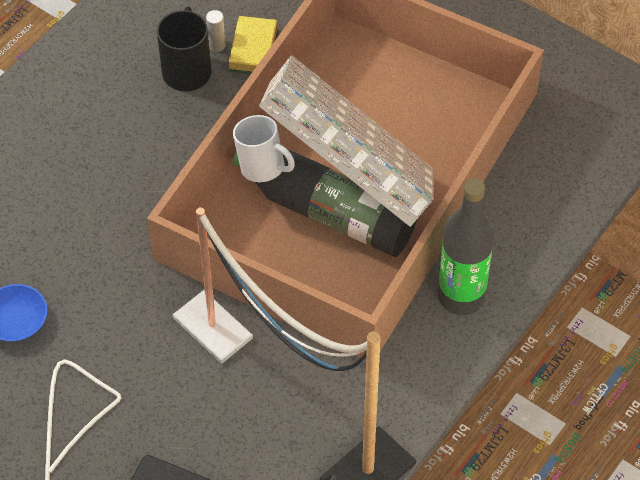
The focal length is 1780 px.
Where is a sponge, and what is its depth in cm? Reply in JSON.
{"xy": [251, 43], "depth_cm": 308.0}
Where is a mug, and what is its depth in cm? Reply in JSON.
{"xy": [260, 149], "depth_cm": 278.6}
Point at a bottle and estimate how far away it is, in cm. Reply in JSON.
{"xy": [466, 253], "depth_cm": 266.4}
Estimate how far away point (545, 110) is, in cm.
303.4
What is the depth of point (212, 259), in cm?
276.9
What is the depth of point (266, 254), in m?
2.875
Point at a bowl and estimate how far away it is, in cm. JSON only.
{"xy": [20, 312], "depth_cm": 281.6}
